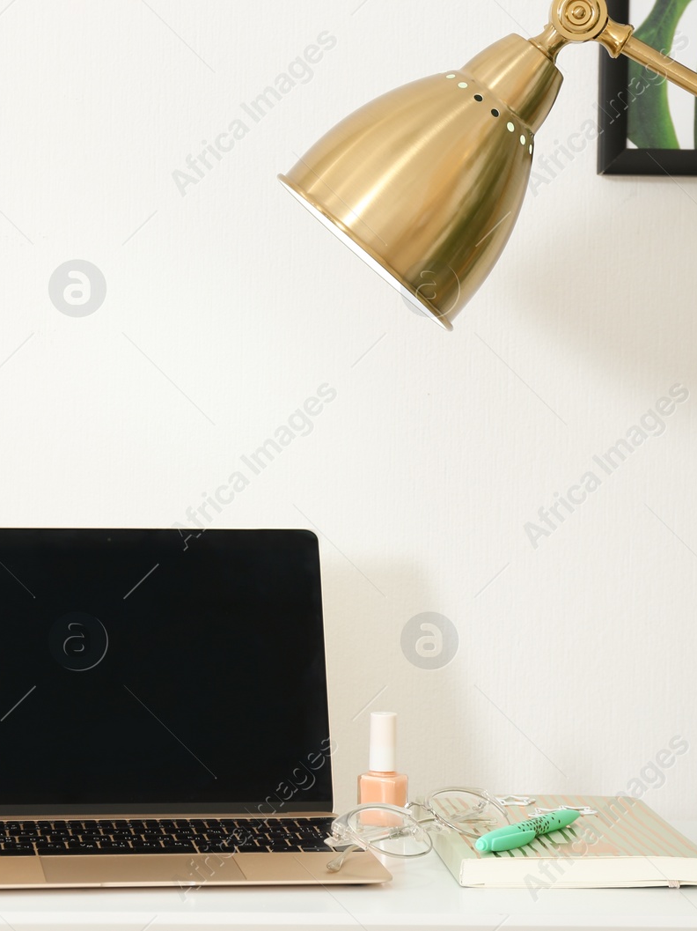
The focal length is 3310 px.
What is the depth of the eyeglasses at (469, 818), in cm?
209.1
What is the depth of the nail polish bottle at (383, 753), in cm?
213.3
